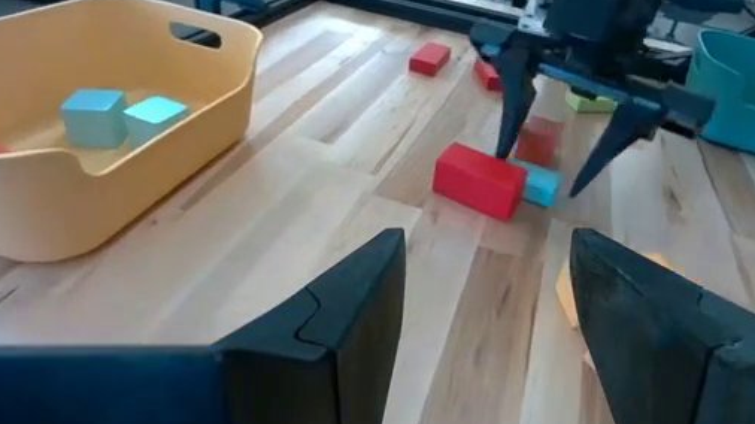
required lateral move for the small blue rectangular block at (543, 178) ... right
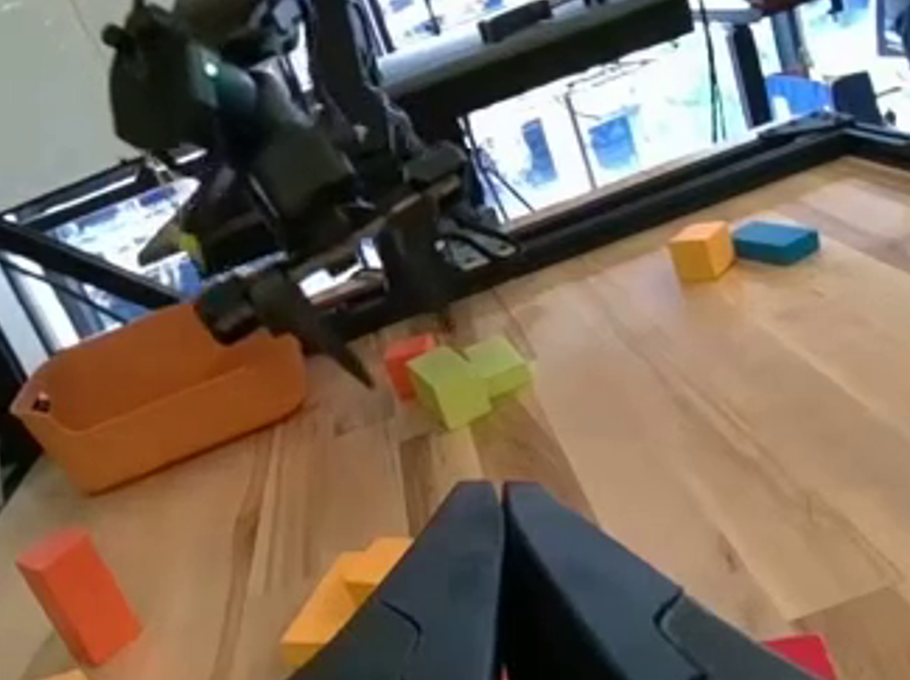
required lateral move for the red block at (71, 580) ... left
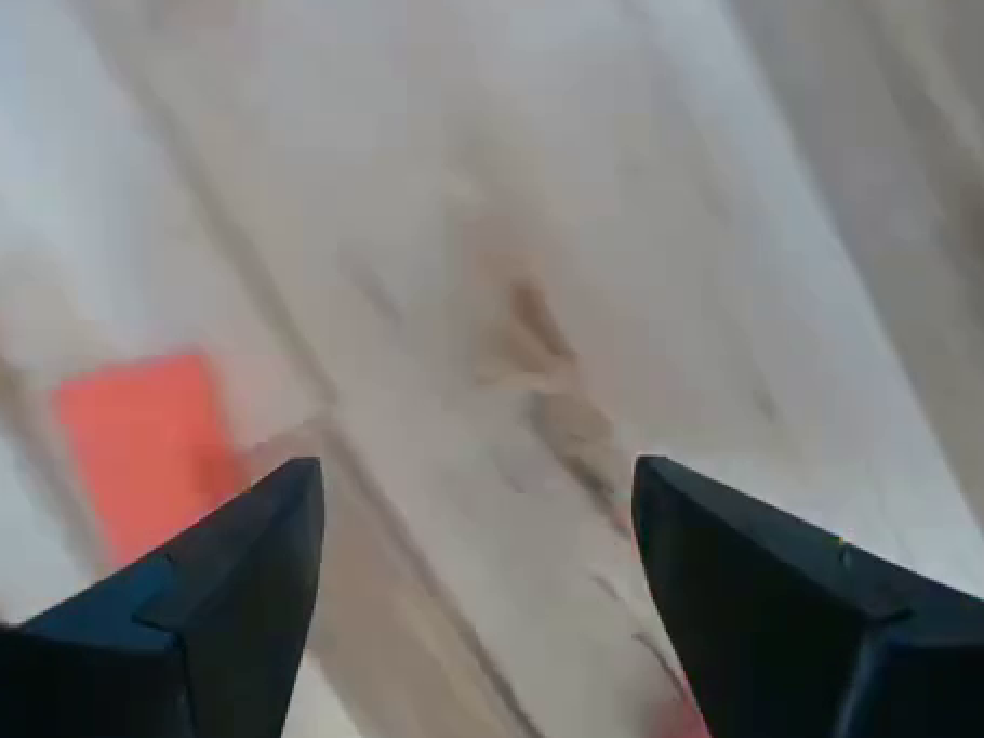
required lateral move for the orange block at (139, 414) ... left
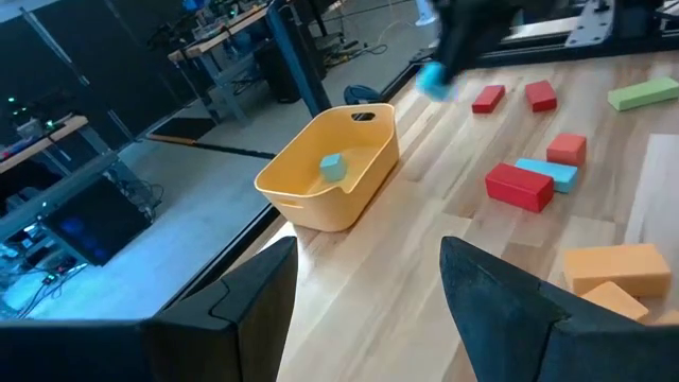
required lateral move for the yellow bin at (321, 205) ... left
